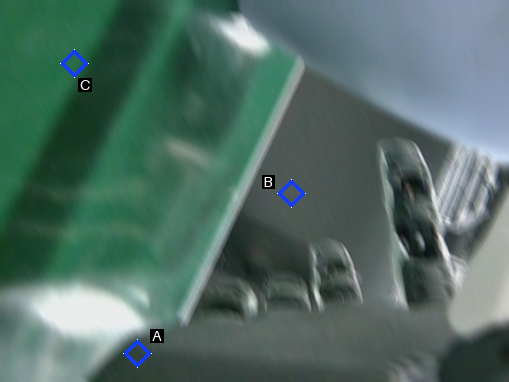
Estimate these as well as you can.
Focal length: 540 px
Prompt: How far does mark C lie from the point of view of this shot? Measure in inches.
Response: 3.6 inches

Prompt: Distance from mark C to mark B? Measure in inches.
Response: 21.8 inches

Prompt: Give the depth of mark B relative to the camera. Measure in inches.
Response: 25.2 inches

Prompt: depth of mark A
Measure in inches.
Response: 3.5 inches

